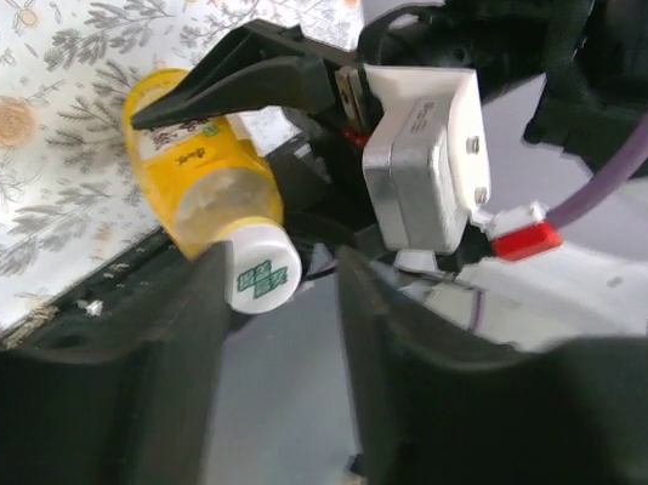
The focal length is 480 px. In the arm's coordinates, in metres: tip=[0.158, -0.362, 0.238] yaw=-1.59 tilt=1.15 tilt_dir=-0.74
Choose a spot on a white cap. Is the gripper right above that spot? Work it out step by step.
White cap: pixel (265, 279)
Going straight down, the gripper lands at: (256, 251)
Error right in the image ≈ 0.005 m
Error up in the image ≈ -0.011 m
Image right, in the arm's axes = (cos(yaw), sin(yaw)) = (cos(-1.59), sin(-1.59)) = (-0.019, -1.000)
Image up, in the arm's axes = (-sin(yaw), cos(yaw)) = (1.000, -0.019)
Move = error right × image right + error up × image up = 0.005 × (-0.019, -1.000) + (-0.011) × (1.000, -0.019) = (-0.011, -0.005) m
Goal = tip + move = (0.158, -0.362) + (-0.011, -0.005) = (0.147, -0.367) m
Distance to move = √((-0.011)² + (-0.005)²) = 0.012 m
Lined up (within 0.02 m)? 0.012 < 0.02, so yes
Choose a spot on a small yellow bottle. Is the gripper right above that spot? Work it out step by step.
Small yellow bottle: pixel (205, 181)
Going straight down, the gripper lands at: (256, 251)
Error right in the image ≈ 0.017 m (measured parallel to the ground, though from here the point appears left of the landing spot)
Error up in the image ≈ 0.019 m
Image right, in the arm's axes = (cos(yaw), sin(yaw)) = (cos(-1.59), sin(-1.59)) = (-0.019, -1.000)
Image up, in the arm's axes = (-sin(yaw), cos(yaw)) = (1.000, -0.019)
Move = error right × image right + error up × image up = 0.017 × (-0.019, -1.000) + 0.019 × (1.000, -0.019) = (0.019, -0.017) m
Goal = tip + move = (0.158, -0.362) + (0.019, -0.017) = (0.177, -0.379) m
Distance to move = √(0.019² + (-0.017)²) = 0.025 m
Lined up (within 0.02 m)? 0.025 ≥ 0.02, so no
